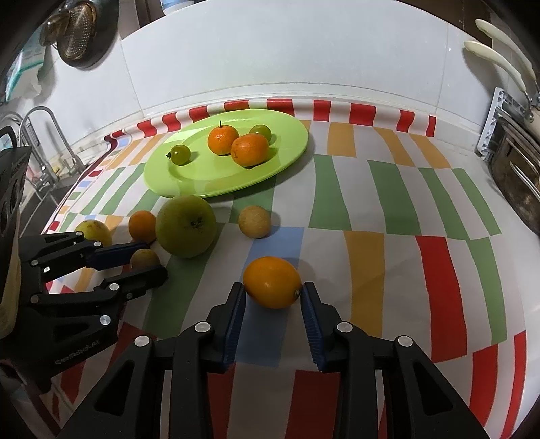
<question>The tan fruit at (255, 222) is less than 4 inches from camera, true? Answer yes or no.</question>
<answer>No</answer>
<question>Depth reading at the green plate at (286, 159) (inches)?</question>
<answer>I'd estimate 8.0 inches.</answer>
<question>Looking at this photo, would you say the orange at (271, 282) is nearer to the camera than the yellow-green fruit at (93, 231)? Answer yes or no.</question>
<answer>Yes</answer>
<question>What's the camera's distance to the large green fruit at (185, 226) (inches)?</question>
<answer>The depth is 5.3 inches.</answer>
<question>How far from the camera would you say the small brown-green fruit at (144, 258) is (inches)?</question>
<answer>The camera is 5.4 inches from the small brown-green fruit at (144, 258).</answer>
<question>please estimate depth for the spot at (441, 295)
In inches, please.</question>
<answer>Looks like 4.6 inches.</answer>
<question>Give me the direct distance from the yellow-green fruit at (93, 231) to the small brown-green fruit at (144, 258). In inches, please.</question>
<answer>Somewhere around 2.9 inches.</answer>
